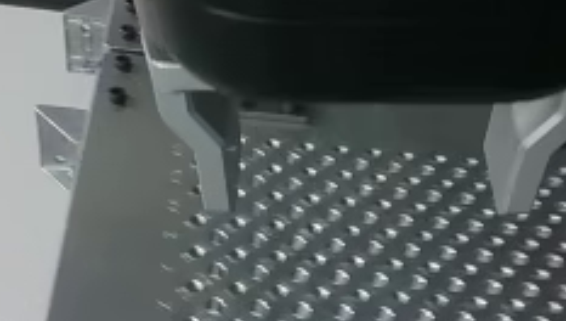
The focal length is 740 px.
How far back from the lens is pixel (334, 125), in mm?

Around 442 mm

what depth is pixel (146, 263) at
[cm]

Around 35.3 cm

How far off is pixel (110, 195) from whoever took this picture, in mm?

Around 378 mm

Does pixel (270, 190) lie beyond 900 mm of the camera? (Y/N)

N

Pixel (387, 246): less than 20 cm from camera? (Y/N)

N

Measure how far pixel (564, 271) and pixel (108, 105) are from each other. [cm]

Around 26.7 cm

